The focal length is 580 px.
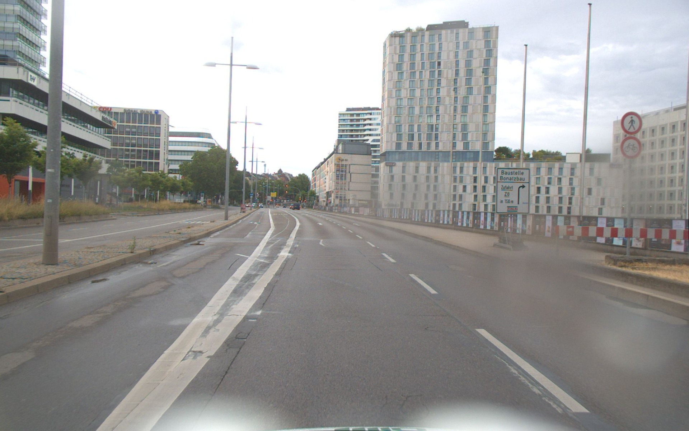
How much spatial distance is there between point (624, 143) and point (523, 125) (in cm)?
1336

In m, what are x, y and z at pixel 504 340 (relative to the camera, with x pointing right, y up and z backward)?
(1.79, -1.41, -6.71)

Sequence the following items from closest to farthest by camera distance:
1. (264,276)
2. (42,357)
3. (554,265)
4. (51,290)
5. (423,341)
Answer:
(42,357)
(423,341)
(51,290)
(264,276)
(554,265)

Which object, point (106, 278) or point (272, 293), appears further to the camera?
point (106, 278)

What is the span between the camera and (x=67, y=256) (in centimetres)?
1378

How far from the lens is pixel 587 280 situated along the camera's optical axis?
11.7 metres

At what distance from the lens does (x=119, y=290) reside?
402 inches

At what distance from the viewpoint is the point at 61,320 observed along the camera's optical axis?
7568 mm

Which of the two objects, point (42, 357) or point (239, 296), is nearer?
point (42, 357)

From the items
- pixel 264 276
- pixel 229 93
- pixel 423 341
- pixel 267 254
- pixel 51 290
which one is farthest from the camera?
pixel 229 93

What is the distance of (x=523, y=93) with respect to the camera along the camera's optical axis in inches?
1112

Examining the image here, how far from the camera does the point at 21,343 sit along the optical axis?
6.26m

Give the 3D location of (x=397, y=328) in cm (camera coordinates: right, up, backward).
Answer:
(60, -141, -735)

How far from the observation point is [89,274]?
11875 mm

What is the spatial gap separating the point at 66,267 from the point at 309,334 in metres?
7.23

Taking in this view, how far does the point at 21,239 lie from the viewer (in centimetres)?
2341

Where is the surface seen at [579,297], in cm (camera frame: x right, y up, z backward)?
(399, -142, -1010)

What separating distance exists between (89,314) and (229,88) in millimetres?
42374

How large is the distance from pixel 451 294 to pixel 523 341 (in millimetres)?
3556

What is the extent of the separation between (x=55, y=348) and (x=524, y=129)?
2554cm

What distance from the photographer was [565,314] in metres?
8.32

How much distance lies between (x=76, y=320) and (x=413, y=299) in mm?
5096

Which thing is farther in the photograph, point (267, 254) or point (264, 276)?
point (267, 254)
